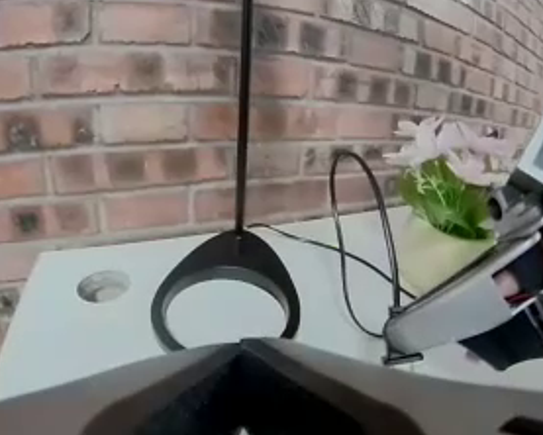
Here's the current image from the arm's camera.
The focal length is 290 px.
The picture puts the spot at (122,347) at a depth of 0.22m.
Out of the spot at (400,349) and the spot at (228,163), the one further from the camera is the spot at (228,163).
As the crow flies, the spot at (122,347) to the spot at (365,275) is 0.28m.
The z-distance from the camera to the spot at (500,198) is 0.19m.
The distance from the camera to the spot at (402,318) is 0.18m.
